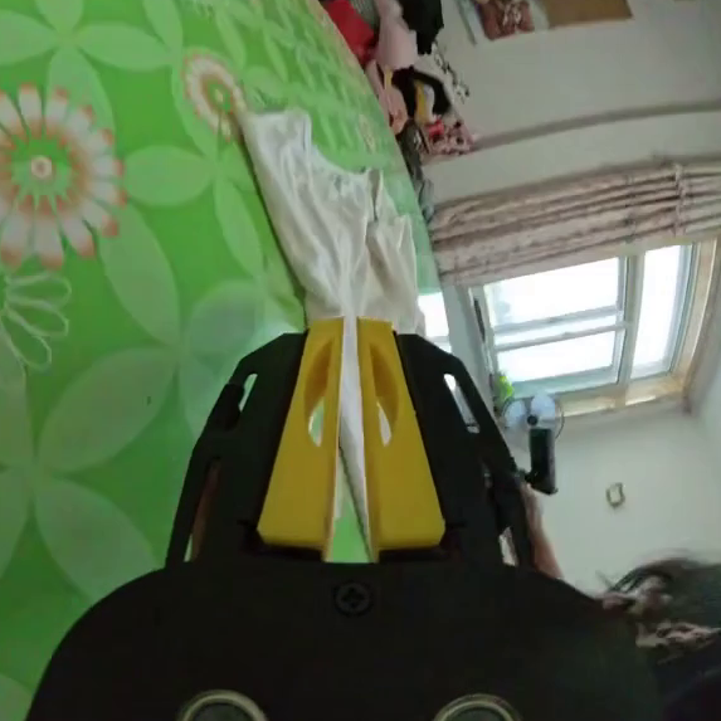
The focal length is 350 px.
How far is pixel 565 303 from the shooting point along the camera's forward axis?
7.462 ft

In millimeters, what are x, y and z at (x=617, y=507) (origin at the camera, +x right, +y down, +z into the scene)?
(1805, 1062, 2027)

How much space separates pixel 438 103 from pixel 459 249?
0.703 m

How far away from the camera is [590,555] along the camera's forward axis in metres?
1.883

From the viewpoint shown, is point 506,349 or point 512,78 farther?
point 506,349

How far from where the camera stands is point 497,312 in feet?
7.982

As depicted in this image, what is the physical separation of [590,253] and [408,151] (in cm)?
110.1

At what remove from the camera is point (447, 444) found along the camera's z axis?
81 mm

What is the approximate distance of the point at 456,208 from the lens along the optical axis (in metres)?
1.644

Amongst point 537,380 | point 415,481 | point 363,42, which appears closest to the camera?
point 415,481

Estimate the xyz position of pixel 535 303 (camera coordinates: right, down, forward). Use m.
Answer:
(1.237, -0.378, 2.324)

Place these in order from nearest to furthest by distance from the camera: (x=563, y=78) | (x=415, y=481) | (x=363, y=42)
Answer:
(x=415, y=481), (x=363, y=42), (x=563, y=78)

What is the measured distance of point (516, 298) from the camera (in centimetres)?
233.2

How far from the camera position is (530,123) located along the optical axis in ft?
4.487

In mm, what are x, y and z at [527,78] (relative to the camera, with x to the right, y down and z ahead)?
(813, -1286, 1226)

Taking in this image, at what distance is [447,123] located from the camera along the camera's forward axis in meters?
1.434

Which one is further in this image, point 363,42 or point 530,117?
point 530,117

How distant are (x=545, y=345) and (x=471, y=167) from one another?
4.875 ft

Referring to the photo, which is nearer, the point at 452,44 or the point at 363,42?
the point at 363,42

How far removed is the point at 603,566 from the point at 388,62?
9.164 ft

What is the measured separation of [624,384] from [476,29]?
264.9 centimetres

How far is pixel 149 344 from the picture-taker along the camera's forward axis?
0.362 ft

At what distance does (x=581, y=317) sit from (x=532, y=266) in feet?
2.962
